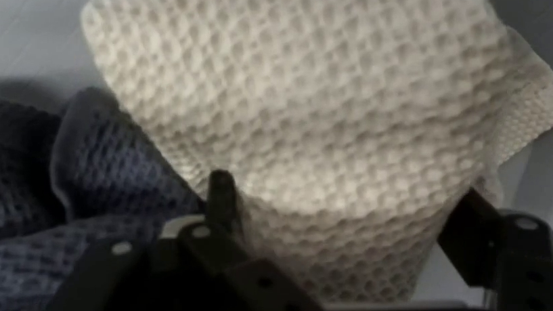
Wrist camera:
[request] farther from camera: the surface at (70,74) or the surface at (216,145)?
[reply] I'd go with the surface at (70,74).
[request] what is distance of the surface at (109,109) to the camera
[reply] It's 15.6 cm away.
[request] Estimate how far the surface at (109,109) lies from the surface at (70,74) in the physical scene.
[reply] I'd say 2.4 cm.
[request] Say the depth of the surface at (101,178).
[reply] The surface at (101,178) sits about 15.2 cm away.
